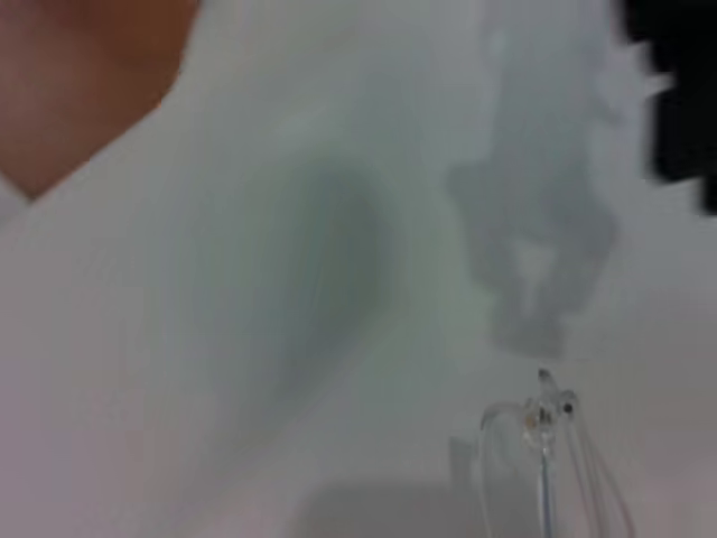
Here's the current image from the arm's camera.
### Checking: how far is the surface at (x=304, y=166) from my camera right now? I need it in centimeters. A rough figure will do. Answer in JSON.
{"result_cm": 26}

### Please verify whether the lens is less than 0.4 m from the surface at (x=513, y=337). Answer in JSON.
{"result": true}

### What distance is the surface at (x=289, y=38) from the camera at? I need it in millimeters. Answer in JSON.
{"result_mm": 267}

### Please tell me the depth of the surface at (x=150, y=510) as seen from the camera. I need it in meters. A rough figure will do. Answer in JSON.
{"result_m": 0.21}

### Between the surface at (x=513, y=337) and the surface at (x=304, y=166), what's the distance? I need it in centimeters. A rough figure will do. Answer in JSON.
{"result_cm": 11}

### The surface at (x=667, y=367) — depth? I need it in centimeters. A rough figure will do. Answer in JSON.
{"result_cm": 31}

